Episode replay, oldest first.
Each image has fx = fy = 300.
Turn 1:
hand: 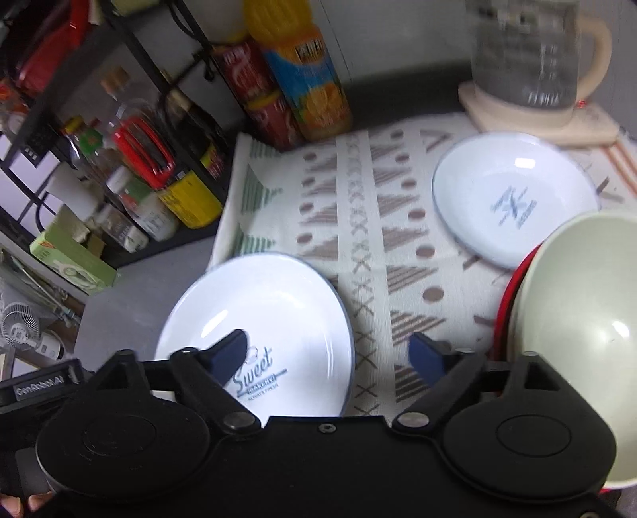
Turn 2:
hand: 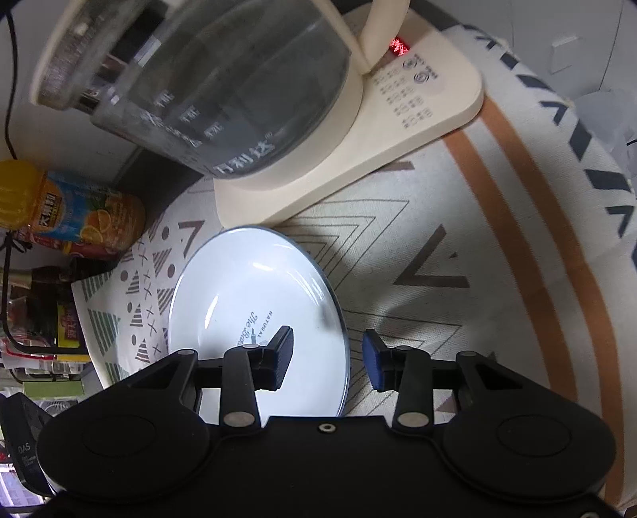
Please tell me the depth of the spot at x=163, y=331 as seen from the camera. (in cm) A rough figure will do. Roughly 29 centimetres.
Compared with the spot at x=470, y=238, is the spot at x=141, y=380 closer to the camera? Yep.
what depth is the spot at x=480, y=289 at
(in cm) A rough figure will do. Roughly 15 centimetres.
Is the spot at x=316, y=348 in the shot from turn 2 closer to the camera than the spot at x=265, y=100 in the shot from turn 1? Yep.
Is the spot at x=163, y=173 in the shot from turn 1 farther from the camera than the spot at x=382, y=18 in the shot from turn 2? Yep.
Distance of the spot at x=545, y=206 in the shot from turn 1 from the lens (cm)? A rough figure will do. Roughly 23 centimetres.
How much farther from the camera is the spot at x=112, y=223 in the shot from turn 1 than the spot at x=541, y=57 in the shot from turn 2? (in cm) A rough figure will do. 24 centimetres.
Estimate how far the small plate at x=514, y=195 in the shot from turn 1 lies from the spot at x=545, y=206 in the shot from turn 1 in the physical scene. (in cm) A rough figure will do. Roughly 4 centimetres.
